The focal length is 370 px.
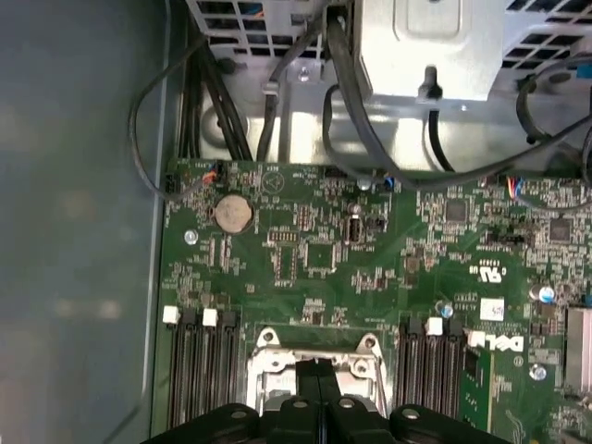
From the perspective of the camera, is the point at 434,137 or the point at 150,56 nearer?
the point at 150,56

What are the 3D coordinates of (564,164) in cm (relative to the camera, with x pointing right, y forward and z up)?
(15.9, 21.3, 3.6)

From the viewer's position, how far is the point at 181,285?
20.4cm

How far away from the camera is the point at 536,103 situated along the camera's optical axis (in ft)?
0.714

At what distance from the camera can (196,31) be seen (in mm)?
194

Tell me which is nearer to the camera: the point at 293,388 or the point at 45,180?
the point at 45,180

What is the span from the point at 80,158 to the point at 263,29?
110mm

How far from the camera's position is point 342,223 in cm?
20.3

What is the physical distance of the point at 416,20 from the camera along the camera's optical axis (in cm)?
12.3

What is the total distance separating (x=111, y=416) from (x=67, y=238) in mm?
90

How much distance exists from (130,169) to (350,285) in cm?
12.6

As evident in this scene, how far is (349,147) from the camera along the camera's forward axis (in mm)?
217

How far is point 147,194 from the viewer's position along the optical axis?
189 mm

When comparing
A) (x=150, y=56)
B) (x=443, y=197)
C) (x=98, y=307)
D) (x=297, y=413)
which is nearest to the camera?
(x=297, y=413)

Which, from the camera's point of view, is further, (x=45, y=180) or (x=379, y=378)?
(x=379, y=378)

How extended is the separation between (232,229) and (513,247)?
0.155 metres

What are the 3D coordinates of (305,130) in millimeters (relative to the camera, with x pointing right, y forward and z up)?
(7, 219, 57)

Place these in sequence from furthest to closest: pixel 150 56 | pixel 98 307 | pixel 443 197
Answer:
pixel 443 197, pixel 150 56, pixel 98 307

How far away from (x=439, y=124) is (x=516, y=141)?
0.047m

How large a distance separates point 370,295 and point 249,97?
13.7cm

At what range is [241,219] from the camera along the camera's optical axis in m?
0.198

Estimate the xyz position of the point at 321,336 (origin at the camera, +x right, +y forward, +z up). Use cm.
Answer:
(1.5, 20.2, -6.1)

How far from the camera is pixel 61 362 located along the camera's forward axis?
127 mm
